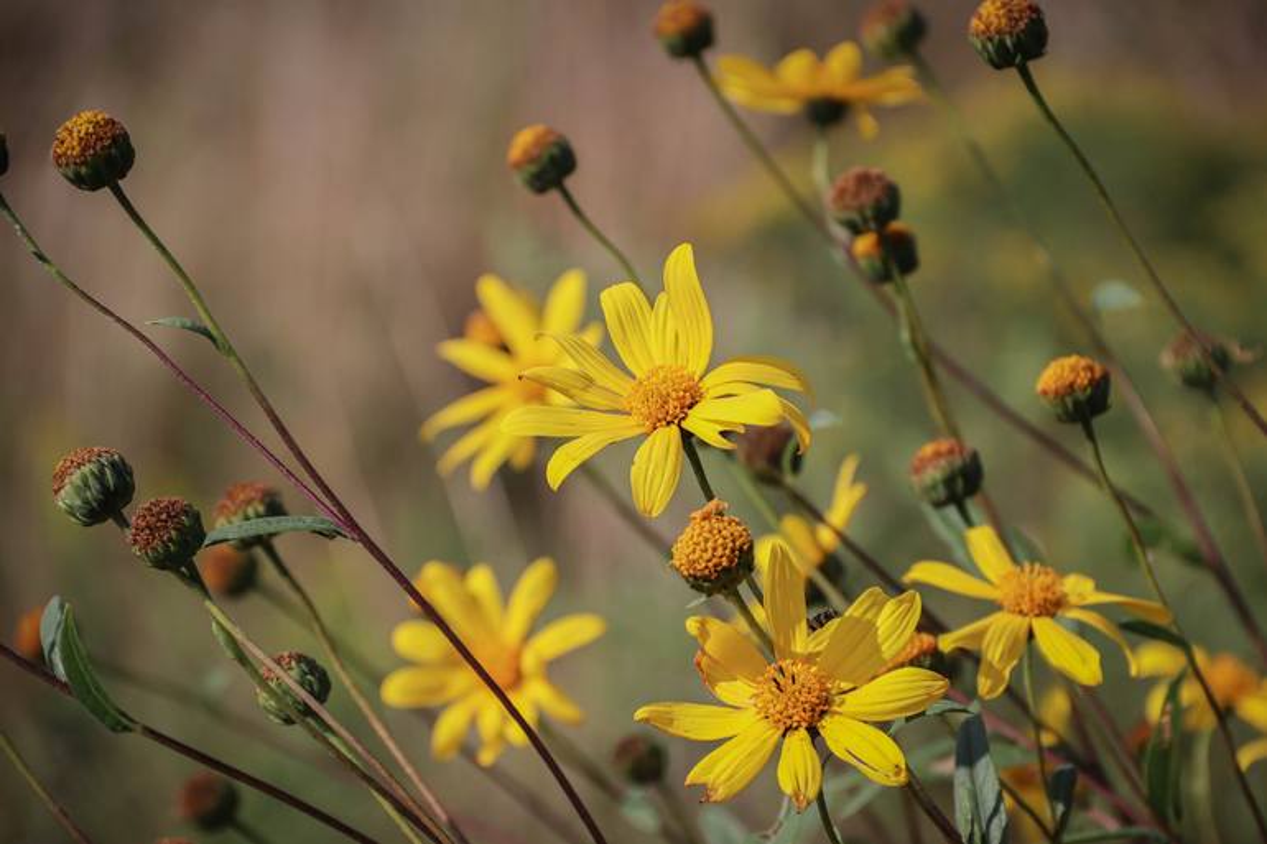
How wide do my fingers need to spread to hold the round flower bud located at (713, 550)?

1.3 cm.

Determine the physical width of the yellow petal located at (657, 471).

0.7 cm.

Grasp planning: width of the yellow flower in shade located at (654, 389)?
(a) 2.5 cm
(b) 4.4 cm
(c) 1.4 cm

b

